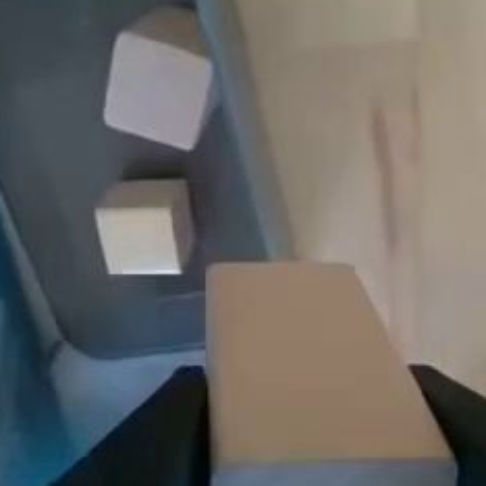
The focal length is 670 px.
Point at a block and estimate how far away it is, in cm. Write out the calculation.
Location: (335, 470)
Endpoints: (212, 450), (447, 447)
Size in the image = √((447 - 212)² + (450 - 447)²) = 235 px
Actual size ≈ 2.7 cm
Distance = focal length × actual size / size in the image = 670 × 2.7 / 235 = 7.7 cm
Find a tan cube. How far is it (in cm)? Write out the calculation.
Location: (142, 212)
Endpoints: (144, 181), (144, 273)
Size in the image = 273 - 181 = 92 px
Actual size ≈ 3.6 cm
Distance = focal length × actual size / size in the image = 670 × 3.6 / 92 = 26.2 cm
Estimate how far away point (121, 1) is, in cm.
25.3
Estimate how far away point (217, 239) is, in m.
0.292
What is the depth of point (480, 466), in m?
0.077
